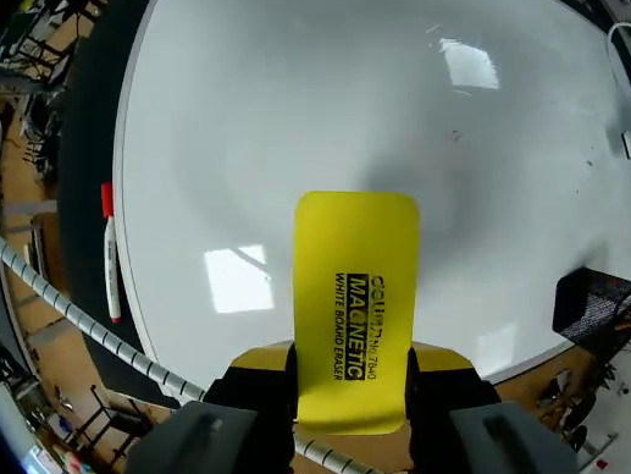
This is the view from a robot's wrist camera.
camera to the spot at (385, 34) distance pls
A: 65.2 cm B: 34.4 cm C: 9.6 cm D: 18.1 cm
D
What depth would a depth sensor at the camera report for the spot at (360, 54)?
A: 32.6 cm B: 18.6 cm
B
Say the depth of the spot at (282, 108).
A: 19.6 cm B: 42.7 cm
A
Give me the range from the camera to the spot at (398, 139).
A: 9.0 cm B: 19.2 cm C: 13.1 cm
B
